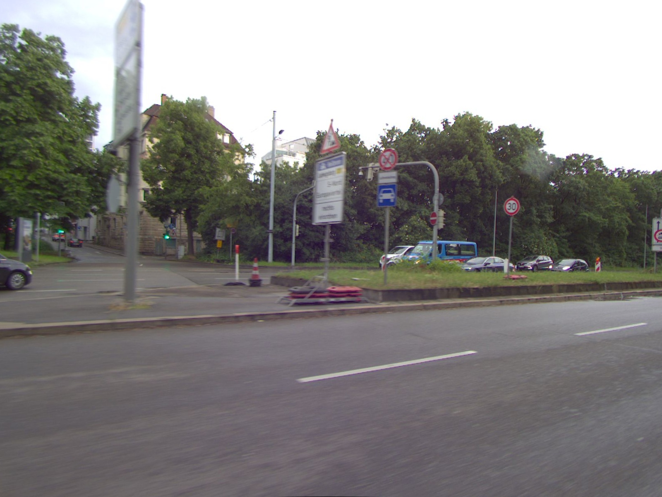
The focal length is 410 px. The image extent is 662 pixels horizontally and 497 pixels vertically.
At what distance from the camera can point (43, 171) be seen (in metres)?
30.4

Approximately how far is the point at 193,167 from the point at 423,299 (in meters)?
37.3

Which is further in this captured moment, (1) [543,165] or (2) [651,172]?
(2) [651,172]

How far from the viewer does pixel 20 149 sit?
2915 cm

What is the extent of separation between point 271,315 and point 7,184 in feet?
107

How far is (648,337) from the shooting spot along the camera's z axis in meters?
7.52

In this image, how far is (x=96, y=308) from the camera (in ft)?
25.1

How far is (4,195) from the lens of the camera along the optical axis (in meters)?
30.9

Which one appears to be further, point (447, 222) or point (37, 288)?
point (447, 222)

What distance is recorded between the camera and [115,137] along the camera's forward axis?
8773 millimetres

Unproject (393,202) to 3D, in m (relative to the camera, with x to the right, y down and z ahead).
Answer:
(1.72, -1.21, 11.23)

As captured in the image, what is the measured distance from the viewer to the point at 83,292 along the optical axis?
1107 centimetres

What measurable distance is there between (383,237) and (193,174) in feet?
67.7

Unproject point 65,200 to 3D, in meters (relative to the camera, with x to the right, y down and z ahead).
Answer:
(-20.44, -3.52, 31.25)

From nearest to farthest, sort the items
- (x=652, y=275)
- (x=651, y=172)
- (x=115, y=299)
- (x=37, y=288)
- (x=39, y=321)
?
(x=39, y=321) → (x=115, y=299) → (x=37, y=288) → (x=652, y=275) → (x=651, y=172)

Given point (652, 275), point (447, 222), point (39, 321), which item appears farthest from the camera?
point (447, 222)

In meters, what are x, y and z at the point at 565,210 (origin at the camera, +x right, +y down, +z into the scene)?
(30.73, -4.82, 53.46)

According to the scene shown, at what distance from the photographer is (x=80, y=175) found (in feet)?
105

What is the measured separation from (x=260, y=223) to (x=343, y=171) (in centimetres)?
2585

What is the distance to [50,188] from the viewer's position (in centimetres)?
3102

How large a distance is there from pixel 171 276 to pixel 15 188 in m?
20.3

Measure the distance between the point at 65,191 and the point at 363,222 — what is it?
2536 cm

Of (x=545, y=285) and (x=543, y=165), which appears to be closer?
(x=545, y=285)
